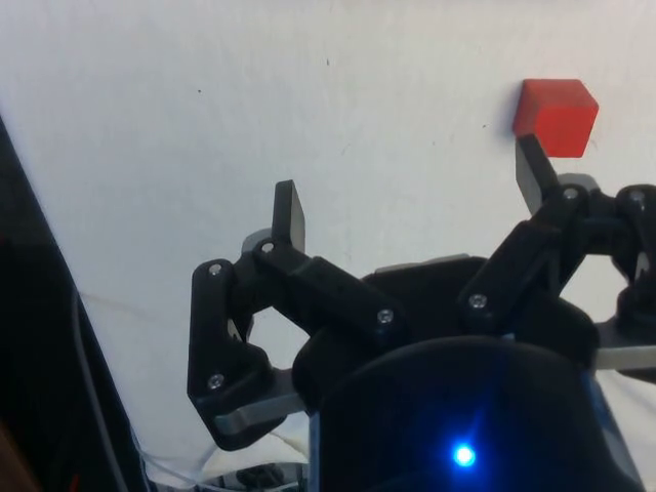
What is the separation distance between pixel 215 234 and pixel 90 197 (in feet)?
0.408

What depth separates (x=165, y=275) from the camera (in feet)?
2.227

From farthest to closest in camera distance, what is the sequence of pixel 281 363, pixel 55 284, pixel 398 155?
pixel 55 284, pixel 281 363, pixel 398 155

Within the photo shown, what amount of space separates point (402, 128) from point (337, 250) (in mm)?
155

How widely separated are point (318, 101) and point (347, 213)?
0.411 ft

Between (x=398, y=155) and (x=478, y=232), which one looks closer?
(x=398, y=155)

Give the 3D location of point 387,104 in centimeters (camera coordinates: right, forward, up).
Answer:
(5.1, 55.0, 13.5)

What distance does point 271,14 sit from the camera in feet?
1.639

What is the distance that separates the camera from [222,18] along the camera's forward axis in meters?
0.502

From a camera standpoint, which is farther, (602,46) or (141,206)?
(141,206)

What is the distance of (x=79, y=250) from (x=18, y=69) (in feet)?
0.650

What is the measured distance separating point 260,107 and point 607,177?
13.27 inches

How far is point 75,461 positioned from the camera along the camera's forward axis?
116.9 cm

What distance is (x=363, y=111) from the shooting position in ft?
1.818

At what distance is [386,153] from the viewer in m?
0.582

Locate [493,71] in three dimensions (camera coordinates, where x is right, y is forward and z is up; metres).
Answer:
(0.139, 0.533, 0.158)

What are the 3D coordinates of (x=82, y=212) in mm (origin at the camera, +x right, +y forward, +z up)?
(-246, 623, 44)

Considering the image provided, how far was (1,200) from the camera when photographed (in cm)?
153.8

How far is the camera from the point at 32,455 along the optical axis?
112.2 cm

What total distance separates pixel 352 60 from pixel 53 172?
11.79 inches

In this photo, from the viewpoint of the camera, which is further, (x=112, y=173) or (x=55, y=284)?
(x=55, y=284)

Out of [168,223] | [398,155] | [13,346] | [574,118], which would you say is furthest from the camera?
[13,346]

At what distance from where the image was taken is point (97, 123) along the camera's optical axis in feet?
1.837
